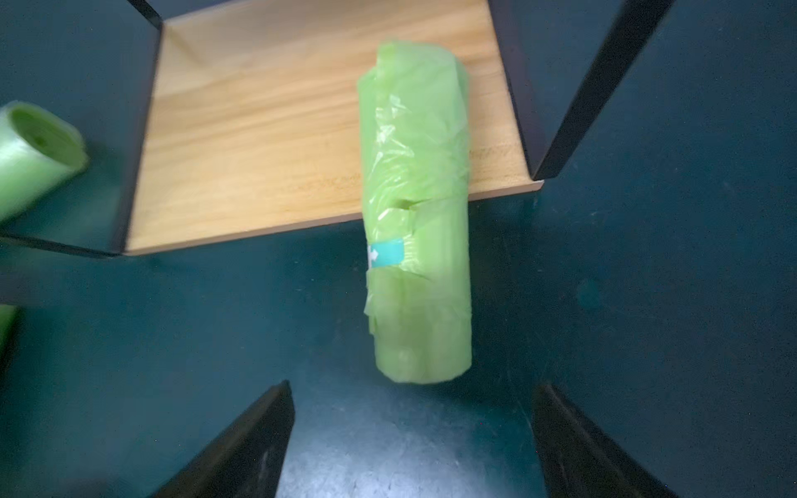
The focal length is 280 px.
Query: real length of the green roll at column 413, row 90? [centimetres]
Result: close to 14.2 cm
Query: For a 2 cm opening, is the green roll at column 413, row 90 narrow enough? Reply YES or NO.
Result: NO
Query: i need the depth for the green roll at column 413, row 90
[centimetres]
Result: Approximately 12.9 cm.
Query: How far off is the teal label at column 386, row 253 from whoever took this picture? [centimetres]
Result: It's roughly 11.8 cm from the lens.
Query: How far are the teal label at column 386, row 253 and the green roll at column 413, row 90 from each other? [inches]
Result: Just about 2.8 in.
